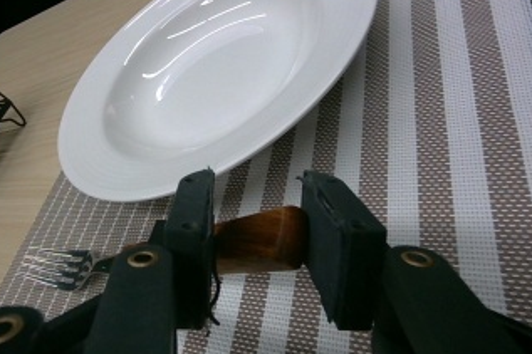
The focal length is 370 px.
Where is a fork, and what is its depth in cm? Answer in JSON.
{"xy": [62, 269], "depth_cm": 21.8}
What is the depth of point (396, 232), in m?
0.139
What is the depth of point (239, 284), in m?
0.159
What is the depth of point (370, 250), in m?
0.071
